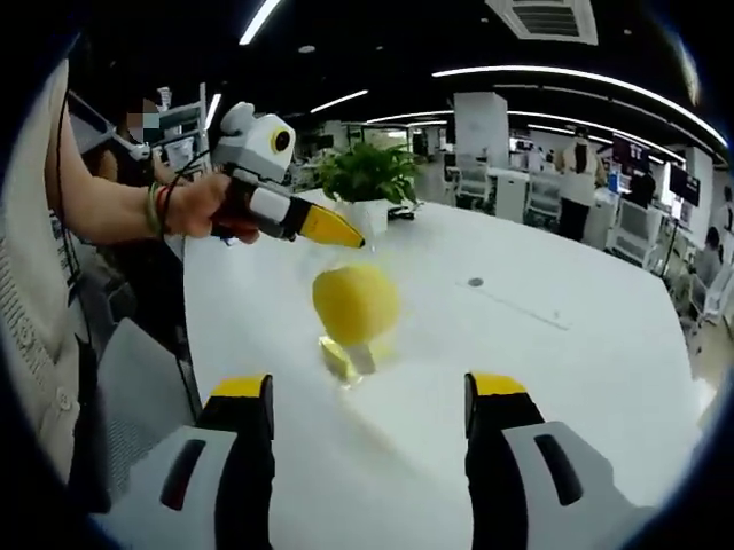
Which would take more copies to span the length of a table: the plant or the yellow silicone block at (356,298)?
the yellow silicone block
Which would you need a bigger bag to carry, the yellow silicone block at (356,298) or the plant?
the plant
